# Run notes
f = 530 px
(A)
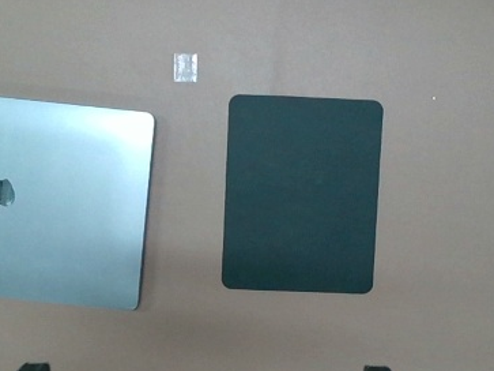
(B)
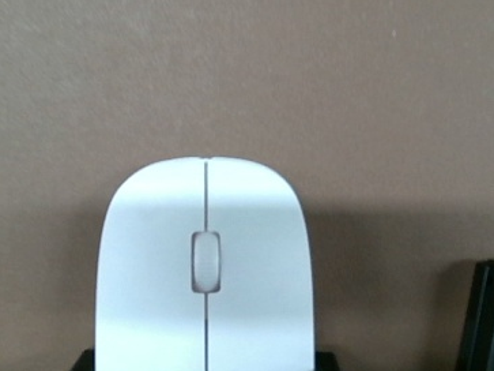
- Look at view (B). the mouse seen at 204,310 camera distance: 14.1 cm
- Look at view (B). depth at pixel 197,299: 14.1 cm
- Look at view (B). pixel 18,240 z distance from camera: 15.6 cm
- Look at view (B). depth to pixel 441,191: 16.6 cm
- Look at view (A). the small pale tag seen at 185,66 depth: 55.3 cm
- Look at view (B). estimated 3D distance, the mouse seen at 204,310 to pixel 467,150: 9.5 cm
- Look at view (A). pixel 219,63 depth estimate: 55.4 cm
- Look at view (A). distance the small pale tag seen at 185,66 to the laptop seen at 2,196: 23.6 cm
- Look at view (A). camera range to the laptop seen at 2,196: 55.0 cm
